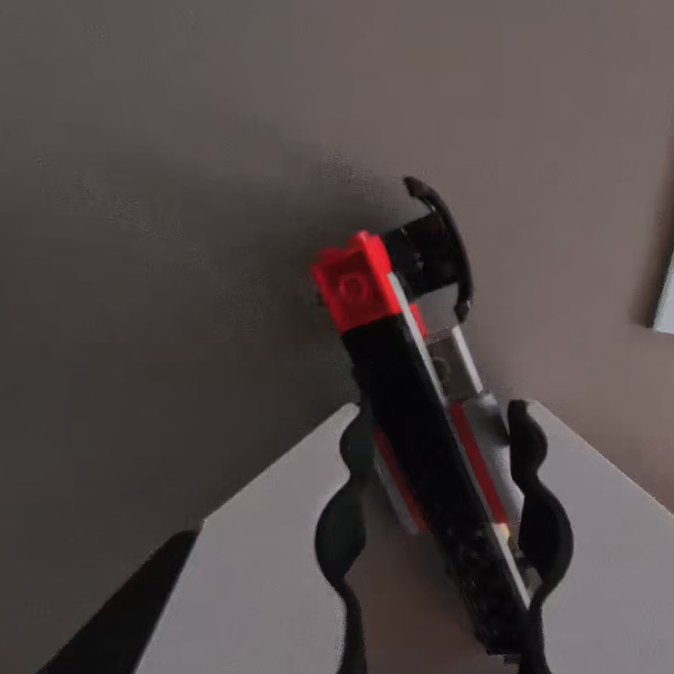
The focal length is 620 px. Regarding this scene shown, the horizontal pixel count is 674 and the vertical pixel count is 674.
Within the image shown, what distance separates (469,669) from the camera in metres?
0.17

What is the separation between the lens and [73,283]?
0.558 ft

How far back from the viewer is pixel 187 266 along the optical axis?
0.17 meters

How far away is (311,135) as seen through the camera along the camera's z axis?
0.16 metres

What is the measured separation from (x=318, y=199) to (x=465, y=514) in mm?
82

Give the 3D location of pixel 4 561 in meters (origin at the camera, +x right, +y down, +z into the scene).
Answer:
(-0.091, 0.065, 0.183)

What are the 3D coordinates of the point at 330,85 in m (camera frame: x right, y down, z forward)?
(0.001, -0.053, 0.154)

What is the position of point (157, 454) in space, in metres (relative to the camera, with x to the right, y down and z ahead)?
(-0.046, 0.033, 0.172)

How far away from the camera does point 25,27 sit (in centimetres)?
16.4

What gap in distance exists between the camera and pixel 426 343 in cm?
14.2

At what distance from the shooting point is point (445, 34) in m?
0.15

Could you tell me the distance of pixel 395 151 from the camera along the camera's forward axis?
153 millimetres

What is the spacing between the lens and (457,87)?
14.9 centimetres
